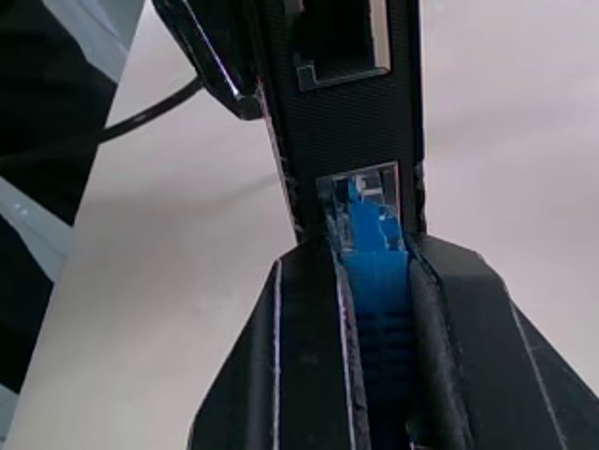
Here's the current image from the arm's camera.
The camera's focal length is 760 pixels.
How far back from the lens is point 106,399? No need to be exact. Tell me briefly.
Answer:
In camera coordinates, point 106,399 has a depth of 26cm.
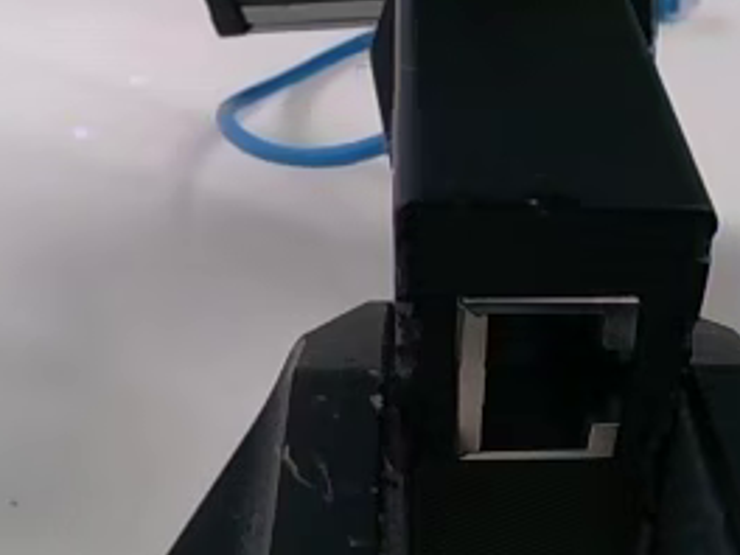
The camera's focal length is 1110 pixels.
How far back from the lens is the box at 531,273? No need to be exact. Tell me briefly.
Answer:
In camera coordinates, the box at 531,273 has a depth of 7cm.
